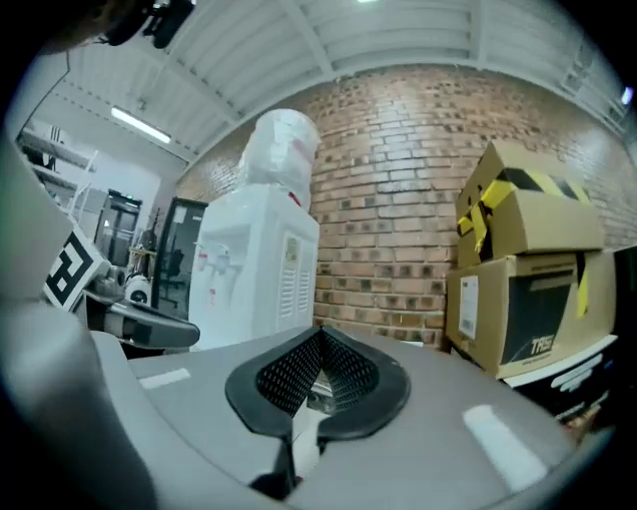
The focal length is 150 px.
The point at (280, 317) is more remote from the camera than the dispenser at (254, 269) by 3 inches.
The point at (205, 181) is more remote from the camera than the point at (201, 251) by 47 inches.
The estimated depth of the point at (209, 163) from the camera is 64 inches.
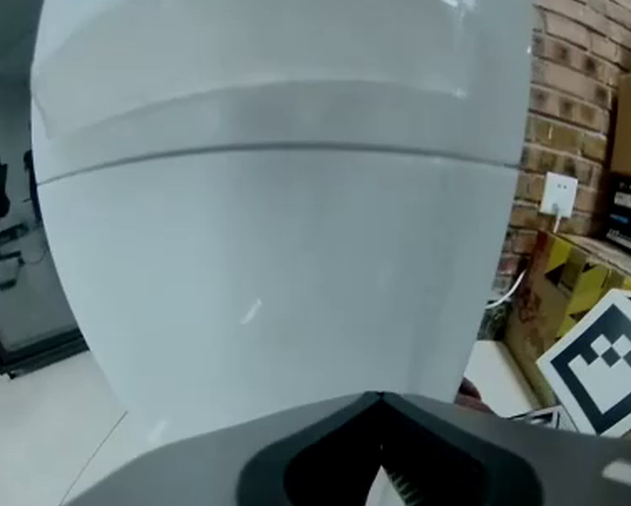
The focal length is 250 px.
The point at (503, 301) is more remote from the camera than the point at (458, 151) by 16 inches.
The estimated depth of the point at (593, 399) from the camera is 3 inches.
